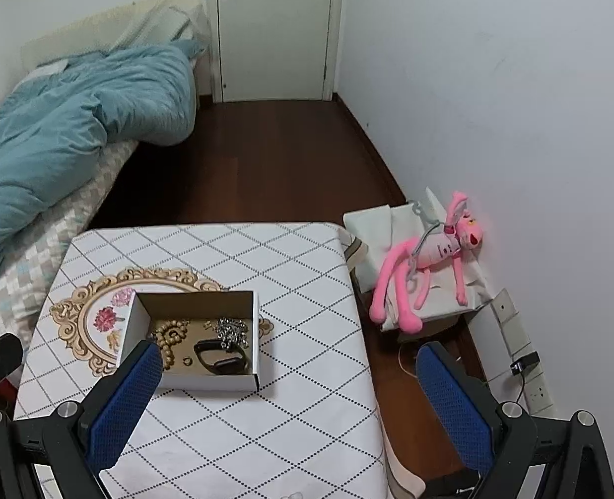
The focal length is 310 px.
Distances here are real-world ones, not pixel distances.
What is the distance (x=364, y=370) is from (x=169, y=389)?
277 mm

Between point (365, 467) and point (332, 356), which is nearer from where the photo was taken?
point (365, 467)

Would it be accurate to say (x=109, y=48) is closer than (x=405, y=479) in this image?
No

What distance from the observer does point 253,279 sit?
0.503 meters

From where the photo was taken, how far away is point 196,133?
1.768 meters

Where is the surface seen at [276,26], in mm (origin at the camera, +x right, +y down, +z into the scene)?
(-191, -1586, 1741)

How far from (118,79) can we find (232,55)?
114.7 centimetres

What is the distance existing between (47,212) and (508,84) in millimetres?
1192

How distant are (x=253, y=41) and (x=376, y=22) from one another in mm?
985

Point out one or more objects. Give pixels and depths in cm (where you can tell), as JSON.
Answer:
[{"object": "tan bead bracelet", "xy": [170, 338]}, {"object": "shut door", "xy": [276, 8], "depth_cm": 163.8}, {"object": "small dark ring", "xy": [187, 361]}, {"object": "silver chain", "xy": [232, 332]}, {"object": "blue duvet", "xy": [18, 157]}, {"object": "patterned table", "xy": [271, 425], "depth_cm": 34.6}]

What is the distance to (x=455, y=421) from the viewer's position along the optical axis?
0.245ft

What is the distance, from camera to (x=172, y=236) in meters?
0.554

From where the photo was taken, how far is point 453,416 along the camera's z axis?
0.076m

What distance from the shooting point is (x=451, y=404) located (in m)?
0.079

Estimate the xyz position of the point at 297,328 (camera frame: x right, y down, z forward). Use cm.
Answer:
(-1.4, 11.8, 45.0)

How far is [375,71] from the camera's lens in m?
1.421

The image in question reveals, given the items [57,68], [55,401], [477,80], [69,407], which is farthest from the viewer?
[57,68]

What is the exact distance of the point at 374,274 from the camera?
0.852m
